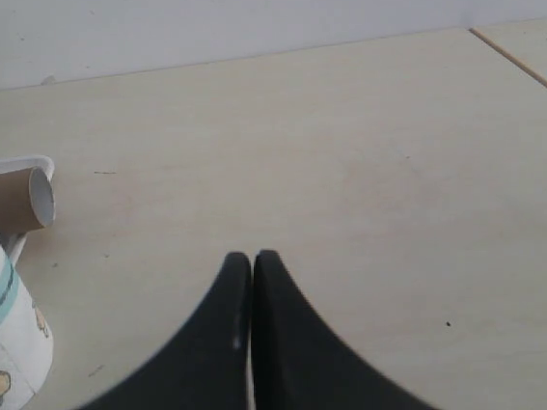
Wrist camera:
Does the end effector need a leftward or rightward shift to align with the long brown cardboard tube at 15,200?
Left.

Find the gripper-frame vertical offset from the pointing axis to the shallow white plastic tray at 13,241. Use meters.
Down: 0.130 meters.

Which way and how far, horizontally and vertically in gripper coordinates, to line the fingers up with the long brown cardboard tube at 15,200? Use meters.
Left: 0.179 meters / down: 0.085 meters.

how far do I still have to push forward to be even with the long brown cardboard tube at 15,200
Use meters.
About 0.232 meters.

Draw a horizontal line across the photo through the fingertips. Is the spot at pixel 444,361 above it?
Nope.

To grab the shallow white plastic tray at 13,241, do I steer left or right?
Left.

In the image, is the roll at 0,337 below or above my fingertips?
Below.

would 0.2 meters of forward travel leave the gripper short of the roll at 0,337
Nope.

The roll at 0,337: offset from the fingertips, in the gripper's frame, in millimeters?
Left: 138 millimeters / down: 111 millimeters / forward: 112 millimeters.

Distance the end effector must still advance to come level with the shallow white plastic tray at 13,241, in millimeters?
About 247 millimeters.

